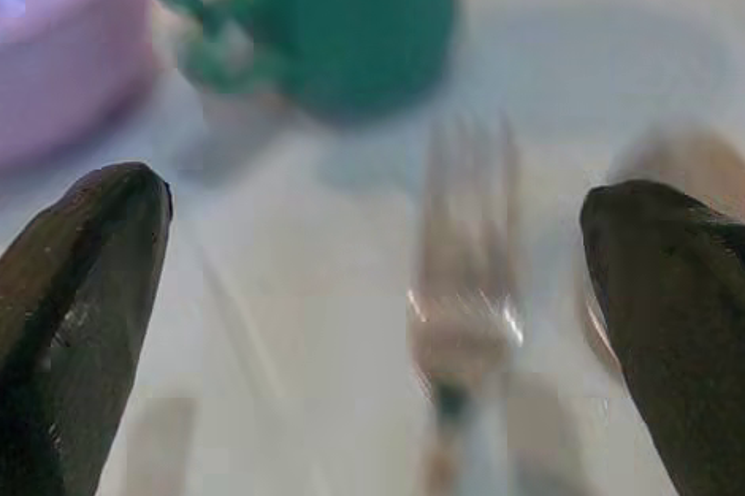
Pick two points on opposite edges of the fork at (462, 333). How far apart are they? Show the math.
Actual span ≈ 2.7 cm
Edge pixels: (409, 333), (522, 333)
Apparent span = 522 - 409 = 113 px
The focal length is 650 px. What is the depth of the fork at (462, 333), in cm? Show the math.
Distance = focal length × actual span / apparent span = 650 × 2.7 / 113 = 15.5 cm
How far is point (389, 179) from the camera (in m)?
0.203
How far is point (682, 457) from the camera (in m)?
0.076
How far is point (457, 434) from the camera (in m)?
0.138
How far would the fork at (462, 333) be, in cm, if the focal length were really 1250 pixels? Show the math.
Distance = focal length × actual span / apparent span = 1250 × 2.7 / 113 = 29.9 cm
